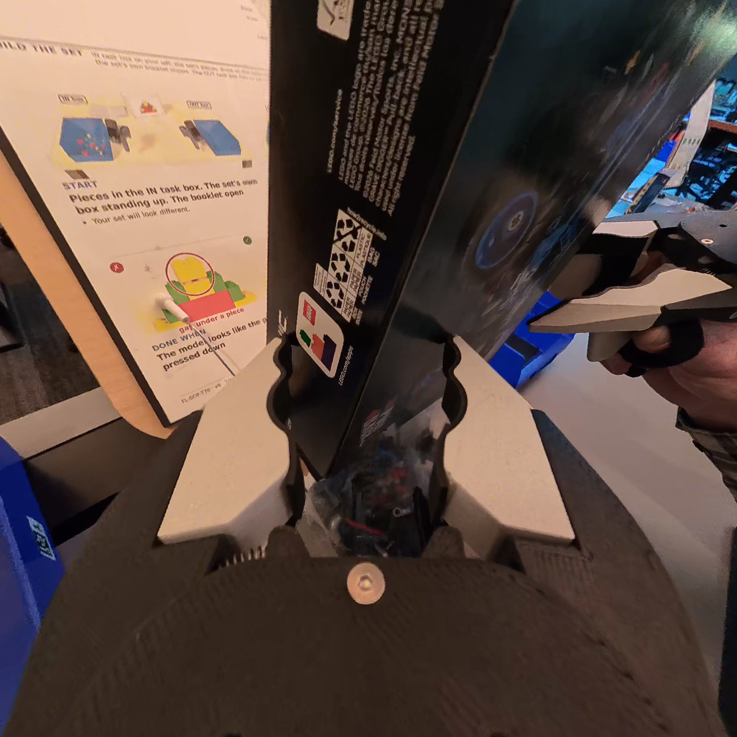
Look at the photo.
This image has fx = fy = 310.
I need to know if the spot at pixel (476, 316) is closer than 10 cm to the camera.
No.
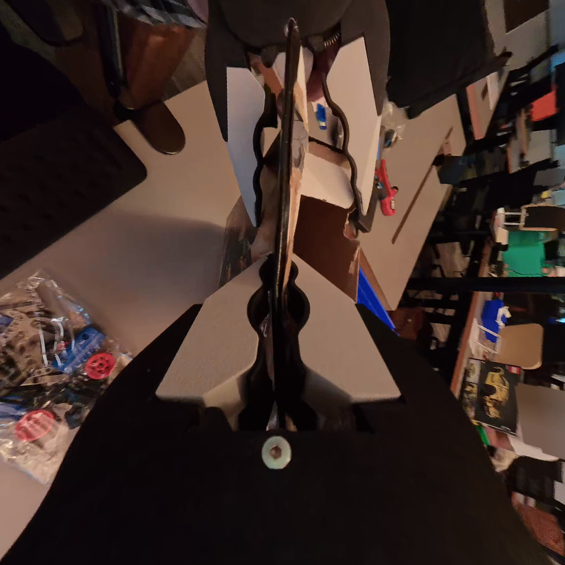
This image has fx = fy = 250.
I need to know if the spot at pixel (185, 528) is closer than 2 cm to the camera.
No.
